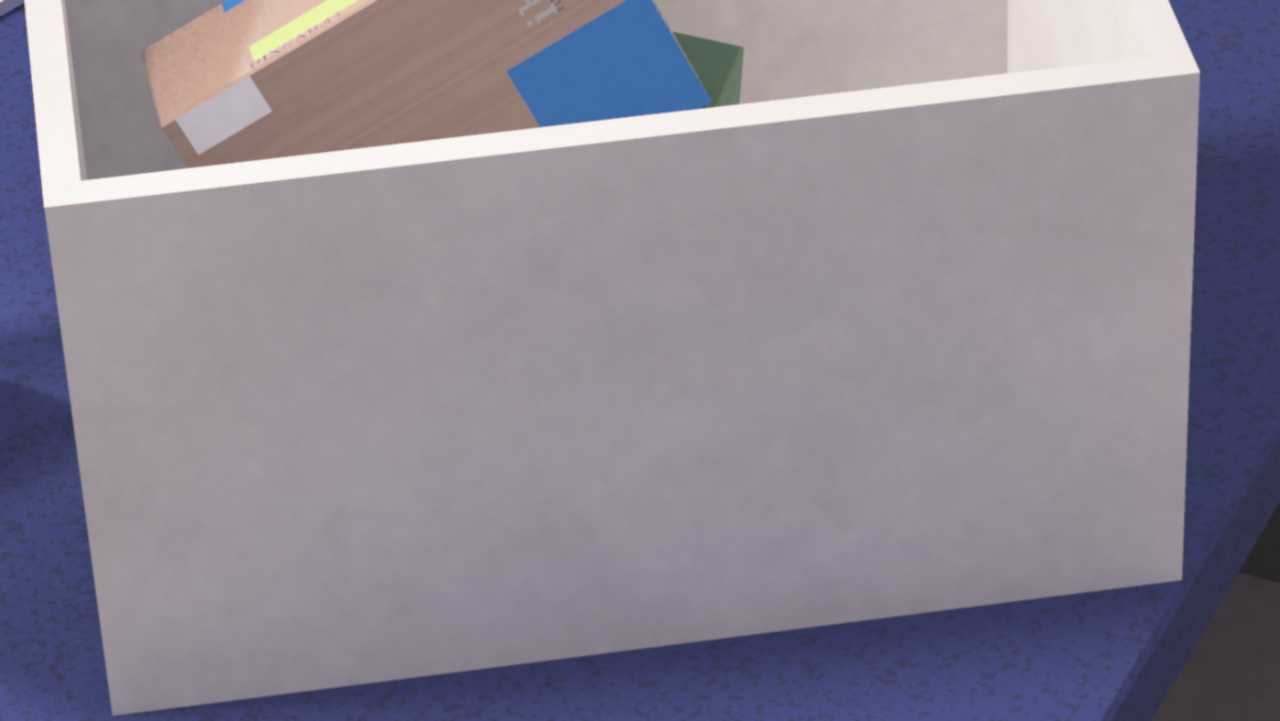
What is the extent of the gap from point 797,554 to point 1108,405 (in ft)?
0.311

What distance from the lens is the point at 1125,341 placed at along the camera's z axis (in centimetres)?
133.3

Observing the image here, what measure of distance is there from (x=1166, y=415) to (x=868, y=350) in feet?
0.293

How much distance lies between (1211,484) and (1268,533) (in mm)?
924

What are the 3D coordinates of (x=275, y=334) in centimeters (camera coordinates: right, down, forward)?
(-9.5, -0.7, 129.0)

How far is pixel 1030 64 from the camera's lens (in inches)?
57.79

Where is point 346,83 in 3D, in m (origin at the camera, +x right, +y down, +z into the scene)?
(-0.080, -0.075, 1.339)

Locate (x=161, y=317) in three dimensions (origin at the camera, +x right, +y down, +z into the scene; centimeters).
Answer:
(-12.4, -1.1, 128.1)

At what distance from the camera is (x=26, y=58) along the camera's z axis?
5.329ft

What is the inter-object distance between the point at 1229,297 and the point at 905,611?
178 mm

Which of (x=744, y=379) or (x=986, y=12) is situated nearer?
(x=744, y=379)

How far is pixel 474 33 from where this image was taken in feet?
4.397

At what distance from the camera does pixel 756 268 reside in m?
1.301

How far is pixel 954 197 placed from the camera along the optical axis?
1297mm

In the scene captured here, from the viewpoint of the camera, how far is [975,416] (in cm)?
134.1

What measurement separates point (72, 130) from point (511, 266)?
11.9 centimetres

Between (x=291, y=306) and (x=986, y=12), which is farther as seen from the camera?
(x=986, y=12)

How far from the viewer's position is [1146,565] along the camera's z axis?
1.381m

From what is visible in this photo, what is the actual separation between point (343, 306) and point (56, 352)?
0.747ft

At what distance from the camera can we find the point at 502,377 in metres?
1.309
